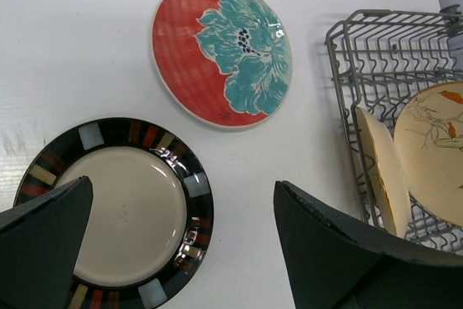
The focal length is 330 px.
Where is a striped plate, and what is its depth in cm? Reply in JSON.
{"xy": [121, 210], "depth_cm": 38.1}
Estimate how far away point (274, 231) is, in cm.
46.3
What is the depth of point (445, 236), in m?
0.588
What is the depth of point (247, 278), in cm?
43.8
